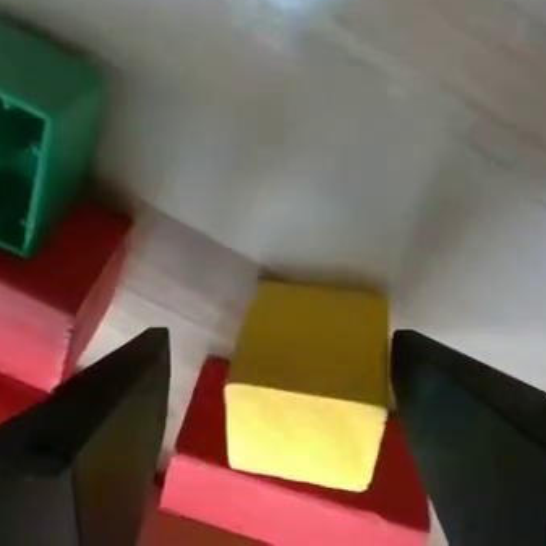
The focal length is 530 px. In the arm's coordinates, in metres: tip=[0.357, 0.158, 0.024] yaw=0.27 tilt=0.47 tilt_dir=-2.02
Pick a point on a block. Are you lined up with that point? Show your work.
Block: at (308, 383)
Spot straight below the gripper: (284, 350)
Offset right in the picture ≈ 0.007 m
Offset up in the picture ≈ 0.007 m (measured in the arm's xy plane; from this camera angle, the point appears below the landing spot)
Picture right, in the arm's axes = (cos(yaw), sin(yaw)) = (cos(0.27), sin(0.27)) = (0.964, 0.267)
Picture up, in the arm's axes = (-sin(yaw), cos(yaw)) = (-0.267, 0.964)
Move = offset right · picture right + offset up · picture up = 0.007 · (0.964, 0.267) + 0.007 · (-0.267, 0.964) = (0.005, 0.009) m
Target = tip + move = (0.357, 0.158) + (0.005, 0.009) = (0.362, 0.167) m
Distance to move = √(0.005² + 0.009²) = 0.010 m
Lined up (within 0.02 m)? 0.010 < 0.02, so yes
